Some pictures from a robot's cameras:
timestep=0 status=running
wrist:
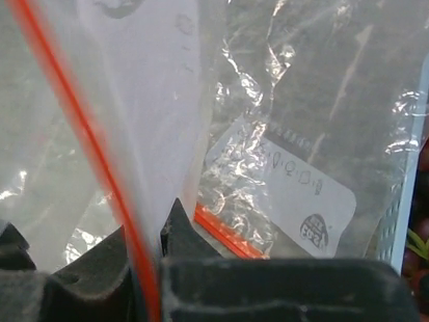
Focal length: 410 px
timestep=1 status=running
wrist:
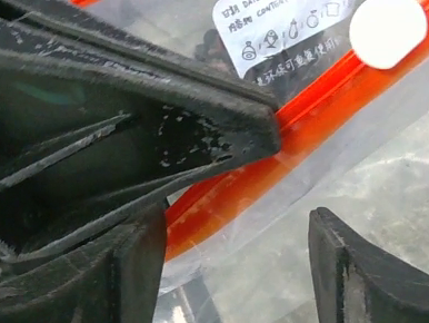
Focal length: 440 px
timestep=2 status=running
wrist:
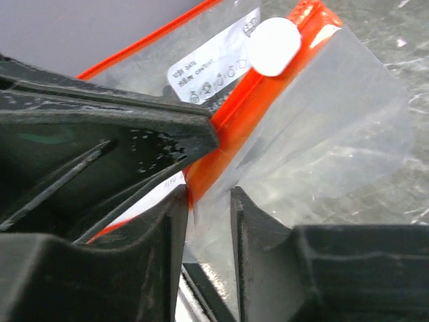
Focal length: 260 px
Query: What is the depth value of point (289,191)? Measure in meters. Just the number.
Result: 0.367
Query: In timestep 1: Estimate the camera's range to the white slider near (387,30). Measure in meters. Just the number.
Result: 0.089
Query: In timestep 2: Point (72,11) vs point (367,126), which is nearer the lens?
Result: point (367,126)
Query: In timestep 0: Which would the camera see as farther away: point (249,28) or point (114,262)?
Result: point (249,28)
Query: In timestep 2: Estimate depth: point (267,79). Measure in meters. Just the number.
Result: 0.085
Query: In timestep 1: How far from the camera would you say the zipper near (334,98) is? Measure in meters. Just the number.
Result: 0.102
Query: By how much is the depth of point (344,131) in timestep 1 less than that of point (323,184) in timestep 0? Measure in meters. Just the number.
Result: 0.223
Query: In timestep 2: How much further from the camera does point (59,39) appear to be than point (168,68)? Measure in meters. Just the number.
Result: 0.154
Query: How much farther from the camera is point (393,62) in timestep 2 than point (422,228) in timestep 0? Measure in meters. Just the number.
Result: 0.101
